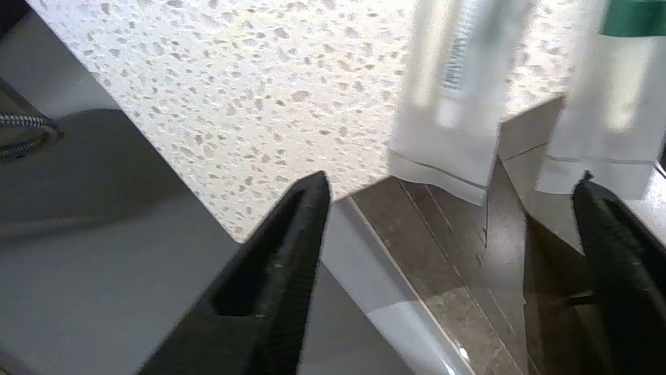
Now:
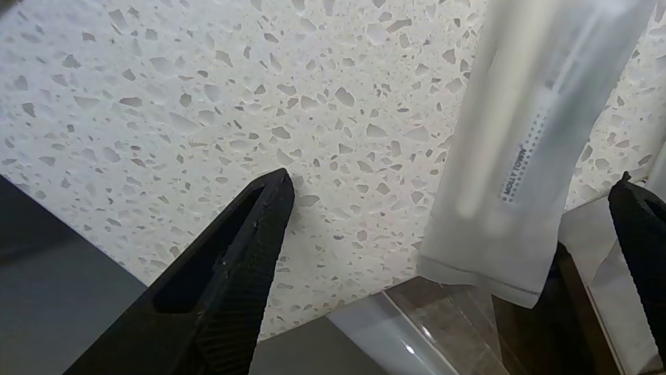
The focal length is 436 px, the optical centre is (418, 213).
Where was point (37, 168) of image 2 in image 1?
[106, 59]
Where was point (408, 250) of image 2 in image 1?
[380, 148]
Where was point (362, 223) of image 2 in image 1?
[342, 119]
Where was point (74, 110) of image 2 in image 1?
[134, 9]
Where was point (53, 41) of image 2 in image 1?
out of view
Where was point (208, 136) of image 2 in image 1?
[227, 34]
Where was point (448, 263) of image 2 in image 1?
[410, 156]
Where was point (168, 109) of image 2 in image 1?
[200, 10]
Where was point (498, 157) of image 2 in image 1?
[441, 48]
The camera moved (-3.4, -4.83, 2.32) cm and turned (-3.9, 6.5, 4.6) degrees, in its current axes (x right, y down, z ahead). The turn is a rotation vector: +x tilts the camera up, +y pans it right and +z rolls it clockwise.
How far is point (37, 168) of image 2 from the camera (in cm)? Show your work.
Match in image 1: (106, 59)
Lens distortion: small
Without the rotation = (106, 59) rotated by (3.9, -6.5, -4.6) degrees = (-1, 39)
Shift in y = 39 − 168 = -129 px
Pixels from centre = 39 − 213 = -174 px
Depth = (focal length × move down − pixels from centre × move ahead) / shift = (436 × (-4.83) − (-174) × 2.32) / (-129) = (-2105.88 − (-403.68)) / (-129) = -1702.2 / (-129) = 13.2 cm
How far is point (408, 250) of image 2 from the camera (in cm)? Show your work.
Match in image 1: (380, 148)
Lens distortion: small
Without the rotation = (380, 148) rotated by (3.9, -6.5, -4.6) degrees = (322, 121)
Shift in y = 121 − 250 = -129 px
Pixels from centre = 121 − 213 = -92 px
Depth = (focal length × move down − pixels from centre × move ahead) / shift = (436 × (-4.83) − (-92) × 2.32) / (-129) = (-2105.88 − (-213.44)) / (-129) = -1892.44 / (-129) = 14.7 cm
